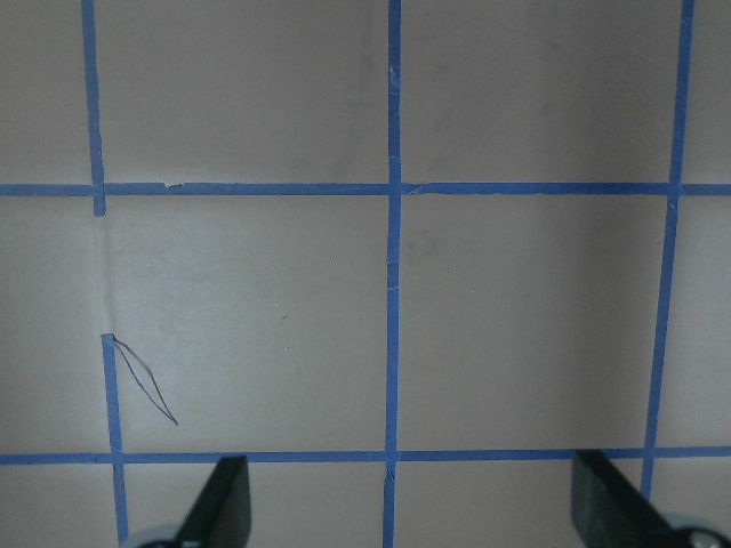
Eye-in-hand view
[INFO] pixel (580, 101) distance from lens: 439 mm
[INFO] viewer distance to pixel (331, 417): 477 mm
